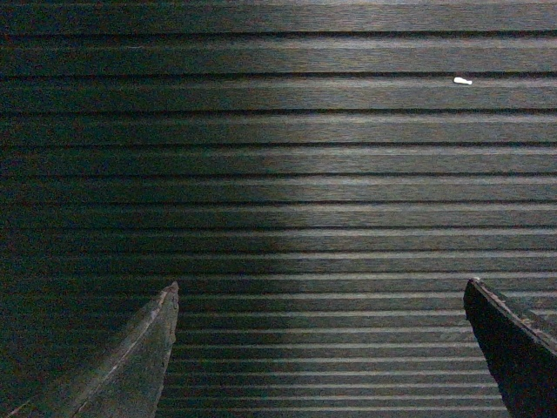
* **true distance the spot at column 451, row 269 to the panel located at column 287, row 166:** 6.5 inches
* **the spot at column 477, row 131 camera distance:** 9.3 inches
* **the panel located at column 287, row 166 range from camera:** 9.7 inches
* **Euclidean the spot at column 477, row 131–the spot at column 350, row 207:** 3.9 inches
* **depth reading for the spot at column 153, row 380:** 3.4 inches
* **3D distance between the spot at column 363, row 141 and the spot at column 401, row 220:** 2.9 inches
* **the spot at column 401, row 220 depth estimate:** 10.7 inches
